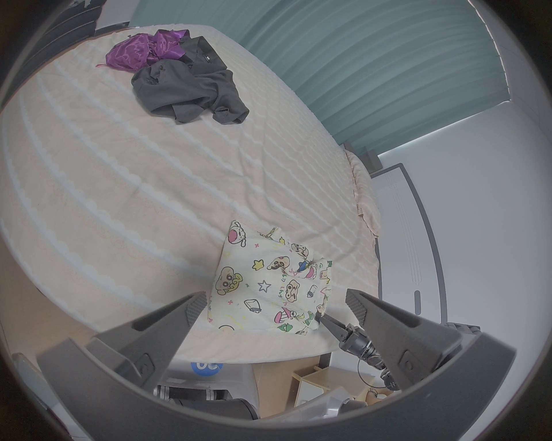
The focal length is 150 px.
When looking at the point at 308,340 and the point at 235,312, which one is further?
the point at 308,340

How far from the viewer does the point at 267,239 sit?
0.973 feet

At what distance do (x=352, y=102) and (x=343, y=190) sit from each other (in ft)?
3.324

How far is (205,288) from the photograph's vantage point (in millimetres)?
218

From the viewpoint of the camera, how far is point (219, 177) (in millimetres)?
300

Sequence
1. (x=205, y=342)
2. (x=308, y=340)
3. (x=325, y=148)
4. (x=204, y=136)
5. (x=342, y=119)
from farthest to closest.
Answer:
(x=342, y=119) → (x=325, y=148) → (x=308, y=340) → (x=204, y=136) → (x=205, y=342)

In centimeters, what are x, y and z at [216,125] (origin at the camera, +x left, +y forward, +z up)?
(15.4, 33.1, 24.8)

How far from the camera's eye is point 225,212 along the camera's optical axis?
0.287 meters

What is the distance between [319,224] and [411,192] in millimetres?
1163

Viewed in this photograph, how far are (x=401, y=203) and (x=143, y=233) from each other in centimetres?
154.8

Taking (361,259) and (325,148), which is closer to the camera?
(361,259)

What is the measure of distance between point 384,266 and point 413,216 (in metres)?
0.474

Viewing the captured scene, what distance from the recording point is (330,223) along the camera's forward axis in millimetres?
581

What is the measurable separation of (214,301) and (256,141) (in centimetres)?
42.2

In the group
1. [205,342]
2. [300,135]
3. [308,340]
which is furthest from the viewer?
[300,135]

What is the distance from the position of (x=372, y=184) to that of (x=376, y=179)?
8.0 cm

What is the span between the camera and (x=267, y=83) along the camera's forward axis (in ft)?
2.091

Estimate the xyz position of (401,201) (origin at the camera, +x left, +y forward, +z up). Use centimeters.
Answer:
(-108.3, 103.9, 16.1)

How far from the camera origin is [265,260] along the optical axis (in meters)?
0.277

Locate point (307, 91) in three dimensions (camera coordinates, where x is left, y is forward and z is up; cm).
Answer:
(-29.3, 108.5, 119.0)

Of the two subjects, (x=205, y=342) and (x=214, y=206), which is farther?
(x=214, y=206)

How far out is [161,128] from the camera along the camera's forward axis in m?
0.228

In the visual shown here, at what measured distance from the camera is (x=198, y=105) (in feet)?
0.883
